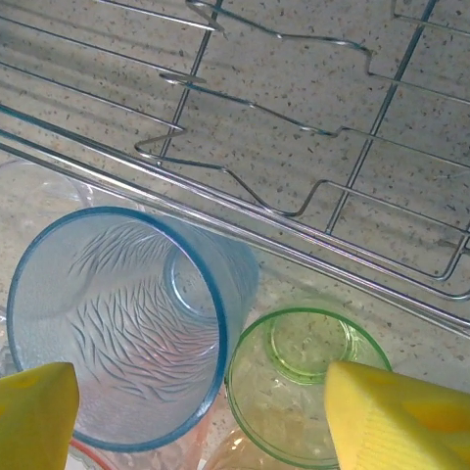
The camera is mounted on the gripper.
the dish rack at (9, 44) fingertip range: 31.7 cm.
